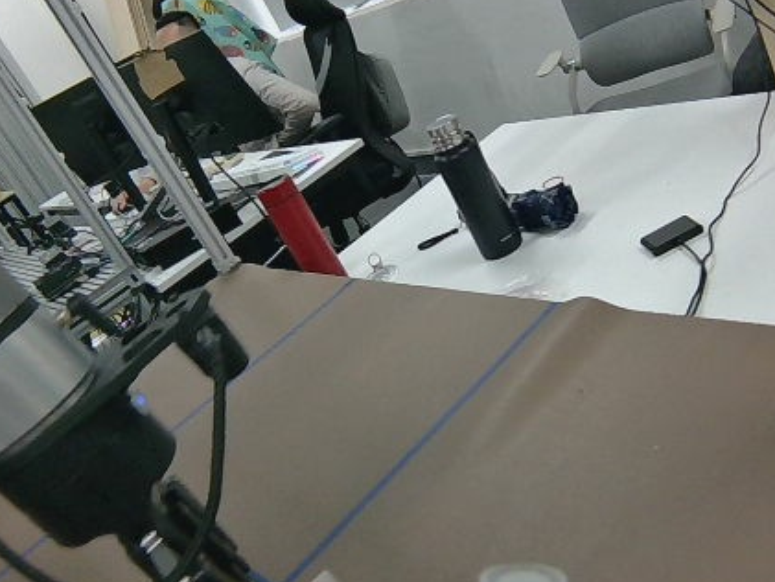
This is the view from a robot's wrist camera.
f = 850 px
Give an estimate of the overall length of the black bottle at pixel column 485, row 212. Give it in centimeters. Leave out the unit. 22.9
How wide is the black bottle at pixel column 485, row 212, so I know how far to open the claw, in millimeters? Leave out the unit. 66
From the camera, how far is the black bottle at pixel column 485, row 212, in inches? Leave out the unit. 50.0
